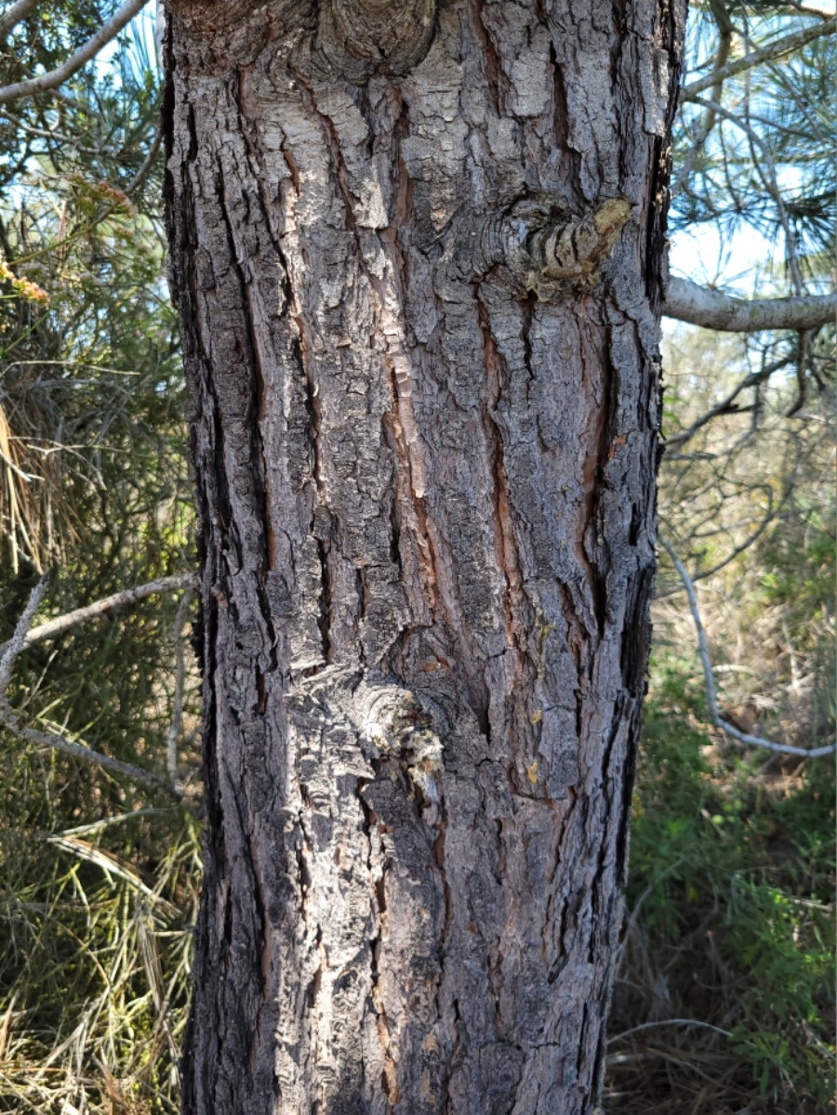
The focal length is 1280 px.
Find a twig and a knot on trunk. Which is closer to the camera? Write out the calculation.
Twig: at (179, 688), depth ≈ 110.9 cm
Knot on trunk: at (552, 243), depth ≈ 67.0 cm
Comparison: 67.0 < 110.9
Closer: knot on trunk
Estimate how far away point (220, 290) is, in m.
0.725
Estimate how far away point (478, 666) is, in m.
0.731
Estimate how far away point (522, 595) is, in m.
0.726
